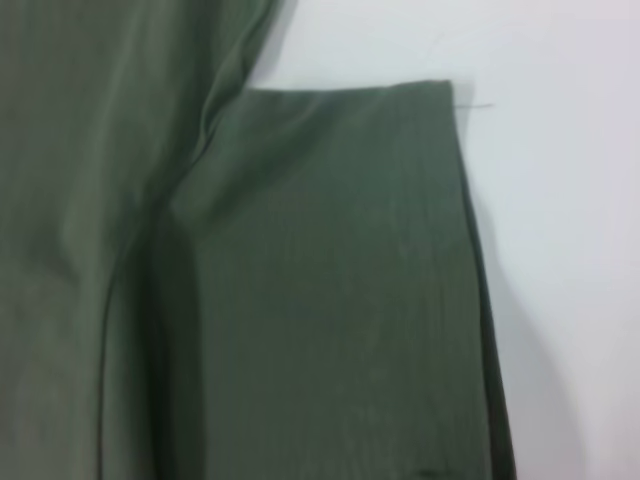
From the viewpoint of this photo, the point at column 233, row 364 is 229 mm away.
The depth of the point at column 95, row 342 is 226 mm.
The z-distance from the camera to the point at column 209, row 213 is 240 mm.
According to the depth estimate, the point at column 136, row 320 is 231 mm from the camera.
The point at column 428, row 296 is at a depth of 221 mm.
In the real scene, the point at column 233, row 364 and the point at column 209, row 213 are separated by 60 mm, point to point.
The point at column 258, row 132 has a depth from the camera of 240 mm.
